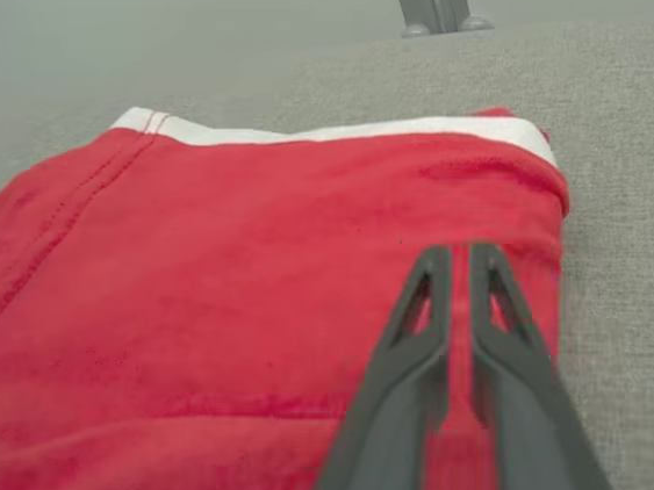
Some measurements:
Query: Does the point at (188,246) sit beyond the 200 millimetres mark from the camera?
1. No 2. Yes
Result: 1
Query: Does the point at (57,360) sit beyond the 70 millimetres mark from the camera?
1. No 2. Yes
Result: 2
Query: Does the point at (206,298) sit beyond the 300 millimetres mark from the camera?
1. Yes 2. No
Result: 2
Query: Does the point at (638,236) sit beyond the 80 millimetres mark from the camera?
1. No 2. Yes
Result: 2
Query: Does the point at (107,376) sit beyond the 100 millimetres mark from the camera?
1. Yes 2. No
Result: 1
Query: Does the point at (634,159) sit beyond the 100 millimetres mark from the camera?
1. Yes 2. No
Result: 1
